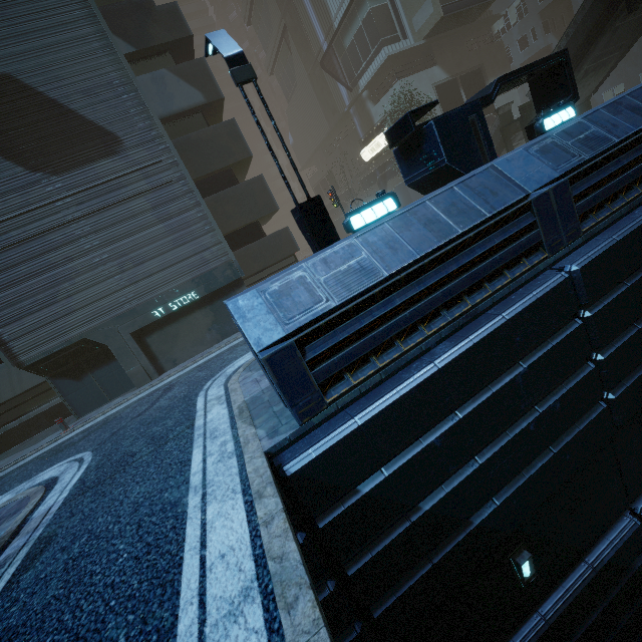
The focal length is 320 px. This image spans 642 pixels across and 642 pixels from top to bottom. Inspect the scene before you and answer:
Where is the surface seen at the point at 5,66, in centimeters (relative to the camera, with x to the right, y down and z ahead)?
(-1109, -894, 1128)

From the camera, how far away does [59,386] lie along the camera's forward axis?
1327 centimetres

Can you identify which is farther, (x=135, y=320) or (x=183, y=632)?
(x=135, y=320)

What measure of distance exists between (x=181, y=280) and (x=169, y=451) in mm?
9311

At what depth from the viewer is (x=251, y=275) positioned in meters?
18.0

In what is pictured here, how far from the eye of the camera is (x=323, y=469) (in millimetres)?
4332

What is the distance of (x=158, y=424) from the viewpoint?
7816 mm

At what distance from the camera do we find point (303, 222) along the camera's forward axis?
22.6 feet

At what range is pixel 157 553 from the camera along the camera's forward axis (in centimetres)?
357

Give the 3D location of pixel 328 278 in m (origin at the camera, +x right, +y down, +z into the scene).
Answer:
(0.12, -0.66, 4.98)

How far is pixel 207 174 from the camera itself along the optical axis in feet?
54.0

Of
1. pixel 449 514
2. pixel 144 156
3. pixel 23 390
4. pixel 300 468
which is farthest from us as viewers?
pixel 23 390

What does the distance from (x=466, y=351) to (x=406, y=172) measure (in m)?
6.31

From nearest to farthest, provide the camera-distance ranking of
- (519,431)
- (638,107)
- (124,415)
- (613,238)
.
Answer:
(519,431)
(613,238)
(638,107)
(124,415)

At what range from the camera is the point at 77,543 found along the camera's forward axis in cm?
455

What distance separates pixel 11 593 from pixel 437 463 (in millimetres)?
6041

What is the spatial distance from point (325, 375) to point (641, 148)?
8.22 metres

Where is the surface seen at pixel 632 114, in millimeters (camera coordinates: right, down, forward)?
(6732, -4455, 6938)

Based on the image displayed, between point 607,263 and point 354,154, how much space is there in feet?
111

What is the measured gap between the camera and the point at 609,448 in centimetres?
676

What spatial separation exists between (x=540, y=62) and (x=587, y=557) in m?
12.5

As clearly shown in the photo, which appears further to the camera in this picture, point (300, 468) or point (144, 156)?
point (144, 156)

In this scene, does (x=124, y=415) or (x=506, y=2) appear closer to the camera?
(x=124, y=415)
